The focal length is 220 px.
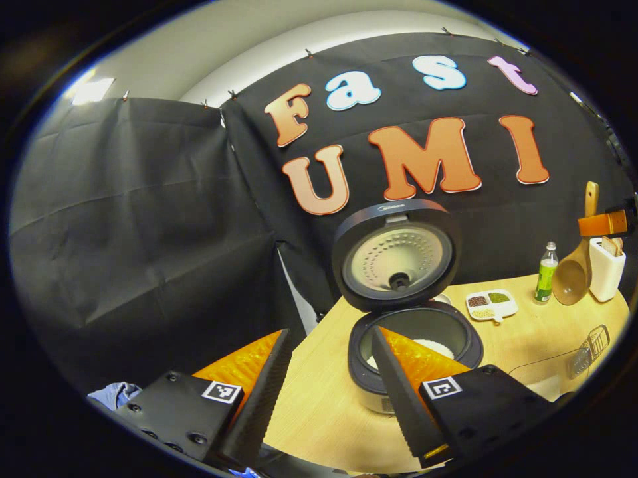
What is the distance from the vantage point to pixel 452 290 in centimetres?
65.8

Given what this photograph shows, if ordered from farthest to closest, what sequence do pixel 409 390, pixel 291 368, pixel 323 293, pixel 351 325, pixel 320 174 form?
pixel 323 293 → pixel 320 174 → pixel 351 325 → pixel 291 368 → pixel 409 390

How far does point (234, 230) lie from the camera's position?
0.96 metres

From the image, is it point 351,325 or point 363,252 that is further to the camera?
point 351,325

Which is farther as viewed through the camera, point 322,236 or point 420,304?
point 322,236

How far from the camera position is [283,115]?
0.87 metres

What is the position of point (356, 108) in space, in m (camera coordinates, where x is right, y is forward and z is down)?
(0.146, 0.690, -0.594)

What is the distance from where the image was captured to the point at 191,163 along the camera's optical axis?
795mm

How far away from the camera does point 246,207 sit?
3.527 feet

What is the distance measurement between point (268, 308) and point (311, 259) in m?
0.40

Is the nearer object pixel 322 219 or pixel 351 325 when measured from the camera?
pixel 351 325

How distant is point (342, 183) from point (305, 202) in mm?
223

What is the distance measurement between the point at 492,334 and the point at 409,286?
32.9 centimetres

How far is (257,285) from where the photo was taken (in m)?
1.05

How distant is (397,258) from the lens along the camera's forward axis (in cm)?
35.6

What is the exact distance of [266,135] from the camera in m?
0.97

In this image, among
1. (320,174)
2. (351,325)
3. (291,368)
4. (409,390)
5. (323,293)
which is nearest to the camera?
(409,390)

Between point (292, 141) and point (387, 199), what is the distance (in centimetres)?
54.2

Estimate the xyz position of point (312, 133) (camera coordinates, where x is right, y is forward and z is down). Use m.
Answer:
(-0.034, 0.835, -0.534)

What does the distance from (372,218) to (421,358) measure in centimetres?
22.9

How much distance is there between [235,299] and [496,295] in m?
1.06

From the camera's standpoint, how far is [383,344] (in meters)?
0.11

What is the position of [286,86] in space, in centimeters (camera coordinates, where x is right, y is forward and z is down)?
(-17.0, 80.3, -87.8)
